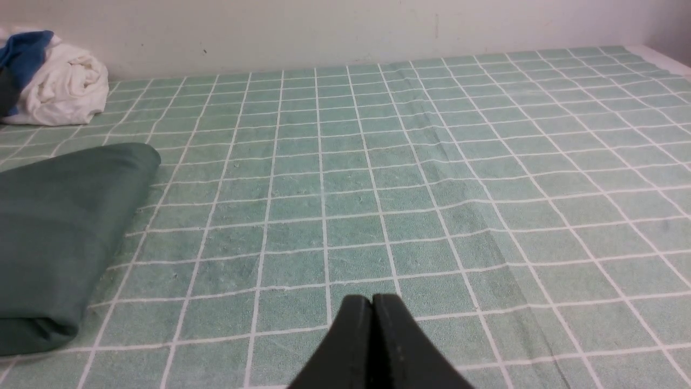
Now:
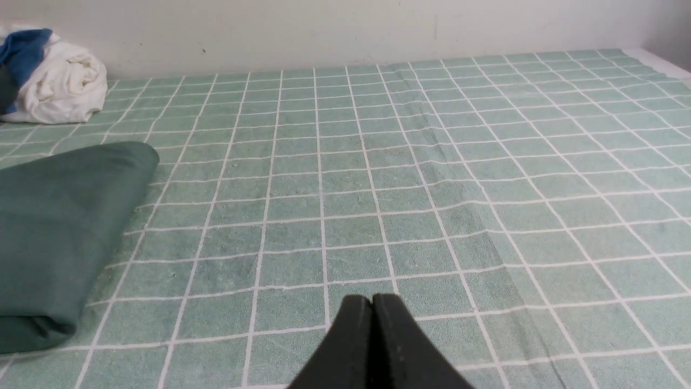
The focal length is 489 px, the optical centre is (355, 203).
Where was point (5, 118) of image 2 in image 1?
[7, 120]
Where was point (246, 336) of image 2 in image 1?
[248, 336]
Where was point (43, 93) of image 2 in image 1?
[45, 95]
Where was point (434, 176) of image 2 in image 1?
[436, 175]
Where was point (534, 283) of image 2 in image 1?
[537, 282]
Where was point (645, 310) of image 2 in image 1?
[649, 309]
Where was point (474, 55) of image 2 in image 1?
[476, 54]
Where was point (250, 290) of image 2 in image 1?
[252, 291]
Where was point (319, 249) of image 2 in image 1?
[321, 249]
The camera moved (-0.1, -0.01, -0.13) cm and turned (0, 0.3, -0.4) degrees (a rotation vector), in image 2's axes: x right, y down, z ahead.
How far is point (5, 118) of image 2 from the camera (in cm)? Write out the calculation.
Same point in image 1: (7, 120)
Lens distortion: small
With the camera's turn undone = (7, 120) rotated by (0, -0.3, 0.4) degrees = (4, 117)
Disparity in x = 4 - 5 = -1 px, too small to triangulate
Estimated depth: about 60.7 cm
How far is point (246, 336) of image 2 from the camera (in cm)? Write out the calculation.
Same point in image 1: (248, 336)
Lens distortion: small
With the camera's turn undone = (248, 336) rotated by (0, -0.3, 0.4) degrees = (244, 335)
Disparity in x = 244 - 246 = -2 px, too small to triangulate
Estimated depth: about 31.0 cm
